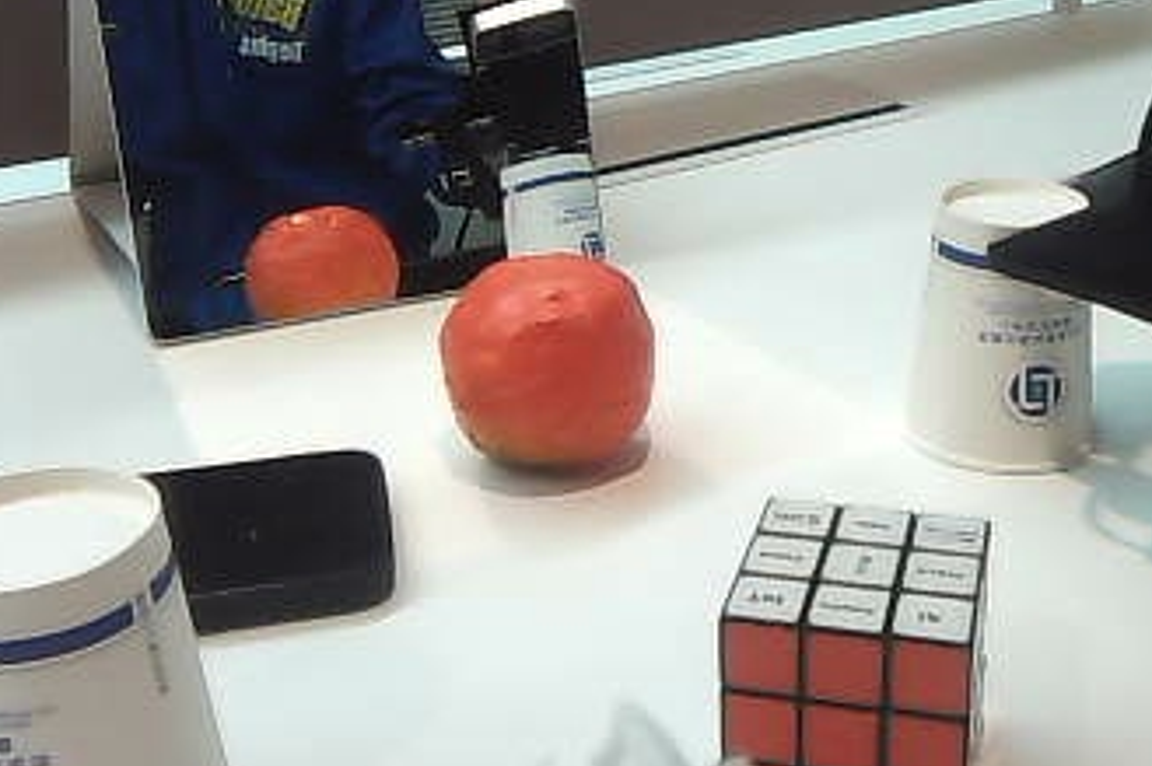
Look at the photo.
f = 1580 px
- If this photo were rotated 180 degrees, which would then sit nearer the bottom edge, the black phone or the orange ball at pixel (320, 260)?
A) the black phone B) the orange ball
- B) the orange ball
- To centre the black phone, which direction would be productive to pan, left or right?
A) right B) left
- B) left
